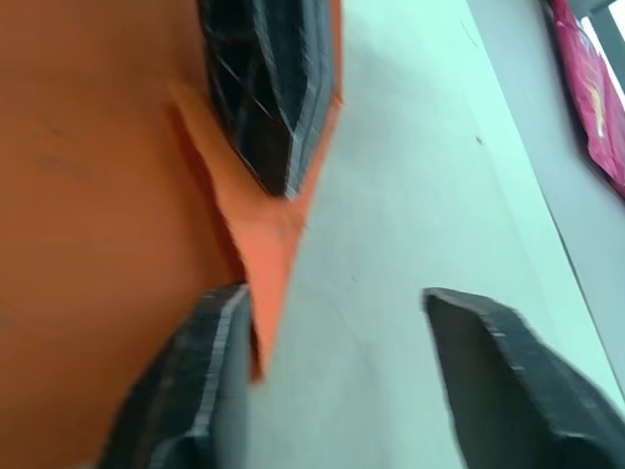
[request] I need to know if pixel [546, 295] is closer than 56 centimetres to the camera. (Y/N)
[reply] Y.
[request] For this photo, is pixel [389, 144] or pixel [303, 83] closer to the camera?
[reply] Pixel [303, 83].
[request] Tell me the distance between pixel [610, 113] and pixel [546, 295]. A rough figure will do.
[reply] 31 centimetres.
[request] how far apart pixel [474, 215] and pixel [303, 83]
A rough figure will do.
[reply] 13 centimetres.
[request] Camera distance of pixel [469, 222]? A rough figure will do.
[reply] 21 centimetres.
